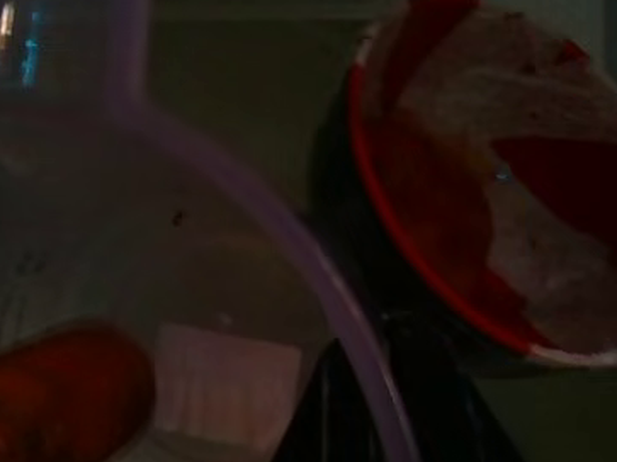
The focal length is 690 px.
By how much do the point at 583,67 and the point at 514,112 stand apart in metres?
0.03

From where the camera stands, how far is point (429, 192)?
0.22m

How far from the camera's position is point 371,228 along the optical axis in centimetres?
17.5

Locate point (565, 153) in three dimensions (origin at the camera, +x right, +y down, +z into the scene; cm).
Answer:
(9.1, -2.8, 24.0)

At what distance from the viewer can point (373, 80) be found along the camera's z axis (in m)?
0.20

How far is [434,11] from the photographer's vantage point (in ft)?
0.70

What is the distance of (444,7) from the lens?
0.706 ft

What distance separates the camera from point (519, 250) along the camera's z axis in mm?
235

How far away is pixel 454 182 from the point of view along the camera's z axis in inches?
9.06

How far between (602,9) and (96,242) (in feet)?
0.78

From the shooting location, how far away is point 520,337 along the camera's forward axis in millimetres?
177

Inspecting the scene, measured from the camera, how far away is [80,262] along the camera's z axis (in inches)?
5.55

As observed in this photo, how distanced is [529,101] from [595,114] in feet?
0.07

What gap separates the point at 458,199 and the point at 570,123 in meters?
0.05

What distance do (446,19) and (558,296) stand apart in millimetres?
97

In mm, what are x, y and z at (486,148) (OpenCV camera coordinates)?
(65, -30, 246)

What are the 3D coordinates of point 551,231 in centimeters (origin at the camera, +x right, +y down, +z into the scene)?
(8.5, 0.0, 23.7)
